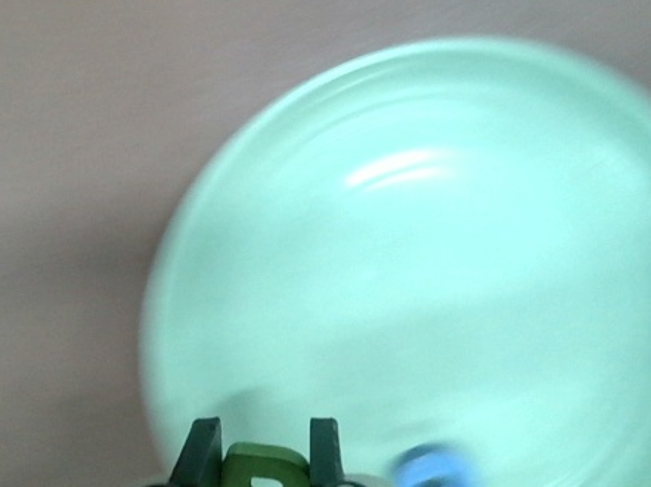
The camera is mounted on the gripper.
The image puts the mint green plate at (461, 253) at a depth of 20.7 centimeters.
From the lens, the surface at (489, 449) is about 21.9 centimeters away.
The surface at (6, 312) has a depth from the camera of 19.9 centimeters.
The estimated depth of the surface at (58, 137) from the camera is 19.3 centimeters.
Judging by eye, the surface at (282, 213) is 19.8 centimeters from the camera.
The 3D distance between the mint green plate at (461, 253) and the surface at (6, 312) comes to 16.4 centimeters.
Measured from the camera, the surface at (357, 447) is 21.3 centimeters away.
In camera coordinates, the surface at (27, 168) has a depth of 19.3 centimeters.
